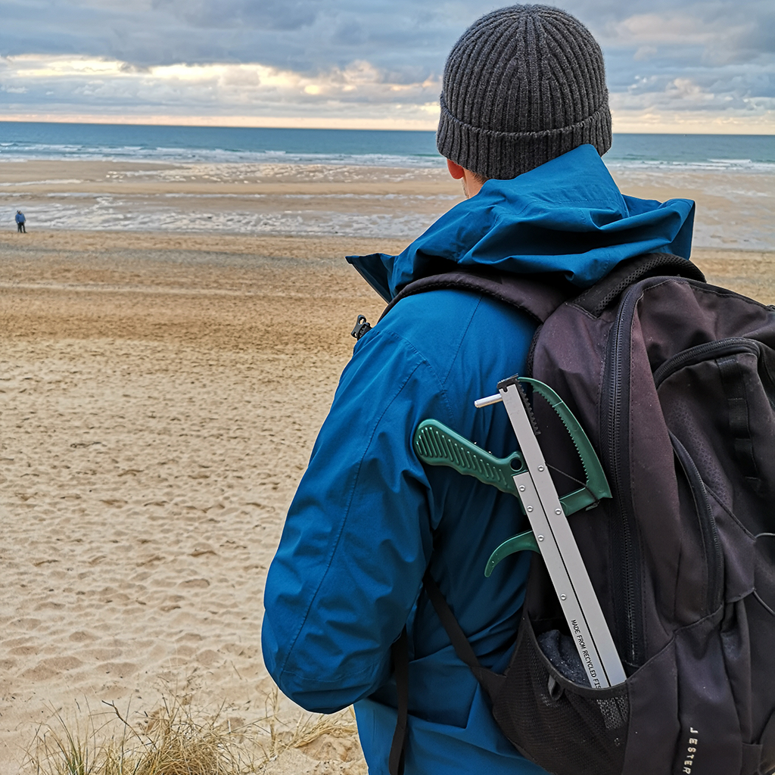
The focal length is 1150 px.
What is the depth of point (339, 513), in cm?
119.4
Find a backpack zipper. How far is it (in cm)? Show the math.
Position in the image: (622, 483)
Edge pixels: (625, 294), (632, 666)
Span in pixels = sqrt((632 - 625)^2 + (666 - 294)^2) = 372 px
Actual span: about 37.3 cm
Distance = focal length * actual span / span in pixels = 1150 * 37.3 / 372 = 115.3 cm
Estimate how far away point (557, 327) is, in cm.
119.8
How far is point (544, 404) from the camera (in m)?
1.181
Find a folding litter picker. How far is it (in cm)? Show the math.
Position in the image: (540, 511)
Edge pixels: (486, 397), (620, 681)
Span in pixels = sqrt((620 - 486)^2 + (681 - 397)^2) = 314 px
Actual span: about 32.0 cm
Distance = focal length * actual span / span in pixels = 1150 * 32.0 / 314 = 117.2 cm
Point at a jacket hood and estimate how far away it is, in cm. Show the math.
Position in the image: (540, 228)
Edge pixels: (347, 259), (693, 203)
Span in pixels = sqrt((693 - 347)^2 + (259 - 203)^2) = 351 px
Actual span: about 38.9 cm
Distance = focal length * actual span / span in pixels = 1150 * 38.9 / 351 = 127.5 cm
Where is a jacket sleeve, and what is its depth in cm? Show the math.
Position in the image: (355, 531)
Edge pixels: (312, 708), (398, 336)
Span in pixels = sqrt((398 - 312)^2 + (708 - 336)^2) = 382 px
Actual span: about 39.9 cm
Distance = focal length * actual span / span in pixels = 1150 * 39.9 / 382 = 120.1 cm
